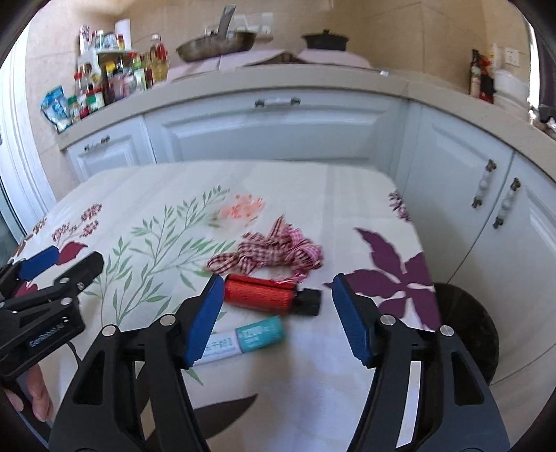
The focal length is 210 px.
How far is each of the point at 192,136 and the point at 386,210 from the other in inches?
21.56

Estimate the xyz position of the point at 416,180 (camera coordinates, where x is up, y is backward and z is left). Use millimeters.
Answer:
(139, -579, -443)

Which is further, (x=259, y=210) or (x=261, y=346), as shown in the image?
(x=259, y=210)

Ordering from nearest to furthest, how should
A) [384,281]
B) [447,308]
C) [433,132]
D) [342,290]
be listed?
[342,290]
[384,281]
[447,308]
[433,132]

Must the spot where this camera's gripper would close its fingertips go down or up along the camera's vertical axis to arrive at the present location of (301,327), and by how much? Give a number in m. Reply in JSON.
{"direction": "down", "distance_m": 0.038}

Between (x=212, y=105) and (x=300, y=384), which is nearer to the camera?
(x=300, y=384)

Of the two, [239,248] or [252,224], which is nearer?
[239,248]

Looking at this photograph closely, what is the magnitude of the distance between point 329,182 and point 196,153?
1.485 ft

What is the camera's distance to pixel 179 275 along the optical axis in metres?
0.183

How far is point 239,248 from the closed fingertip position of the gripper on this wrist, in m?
0.066

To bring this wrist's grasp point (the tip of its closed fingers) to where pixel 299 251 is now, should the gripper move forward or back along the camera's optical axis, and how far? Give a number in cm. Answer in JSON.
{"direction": "forward", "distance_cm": 4.1}

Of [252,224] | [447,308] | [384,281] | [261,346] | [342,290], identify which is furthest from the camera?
[447,308]

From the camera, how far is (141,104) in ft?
1.464

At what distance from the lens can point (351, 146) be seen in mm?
617

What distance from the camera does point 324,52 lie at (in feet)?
1.856

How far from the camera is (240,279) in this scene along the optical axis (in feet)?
0.495

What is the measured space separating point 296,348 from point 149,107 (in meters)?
0.650

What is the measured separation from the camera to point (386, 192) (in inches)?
11.01

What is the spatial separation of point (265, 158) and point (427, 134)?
0.501 m

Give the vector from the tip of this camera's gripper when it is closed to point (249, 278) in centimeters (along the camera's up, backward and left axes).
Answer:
(-0.3, -2.4, 2.3)

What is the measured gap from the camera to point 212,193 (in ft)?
0.975

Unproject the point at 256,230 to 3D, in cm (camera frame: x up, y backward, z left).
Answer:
(-0.6, -22.9, 2.4)

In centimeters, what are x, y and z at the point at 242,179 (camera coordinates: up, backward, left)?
(6.9, -32.4, 5.7)

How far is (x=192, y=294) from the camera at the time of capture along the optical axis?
167 mm

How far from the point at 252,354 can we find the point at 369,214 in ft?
0.650

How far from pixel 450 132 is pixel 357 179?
0.370m

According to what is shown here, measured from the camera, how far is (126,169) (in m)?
0.434
